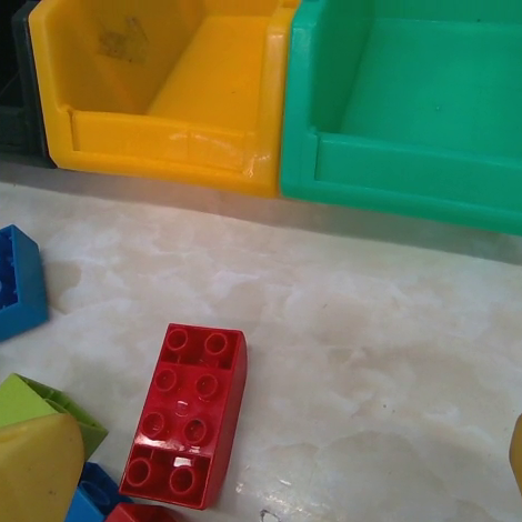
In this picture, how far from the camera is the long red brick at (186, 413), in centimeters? 15.8
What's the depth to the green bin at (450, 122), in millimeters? 232
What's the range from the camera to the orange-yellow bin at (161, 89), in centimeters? 27.5
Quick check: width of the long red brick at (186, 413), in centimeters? 3.5
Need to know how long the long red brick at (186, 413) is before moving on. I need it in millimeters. 62
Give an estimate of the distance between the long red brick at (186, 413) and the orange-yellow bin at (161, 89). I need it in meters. 0.208
